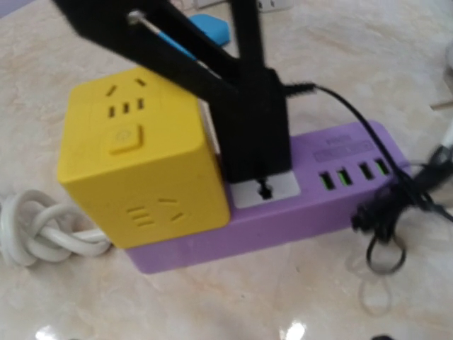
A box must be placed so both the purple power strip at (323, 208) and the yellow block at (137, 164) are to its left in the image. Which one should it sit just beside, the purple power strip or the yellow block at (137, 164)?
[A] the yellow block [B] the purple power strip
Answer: [B] the purple power strip
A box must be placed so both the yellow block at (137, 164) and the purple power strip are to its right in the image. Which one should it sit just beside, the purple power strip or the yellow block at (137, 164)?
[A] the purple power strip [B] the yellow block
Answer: [B] the yellow block
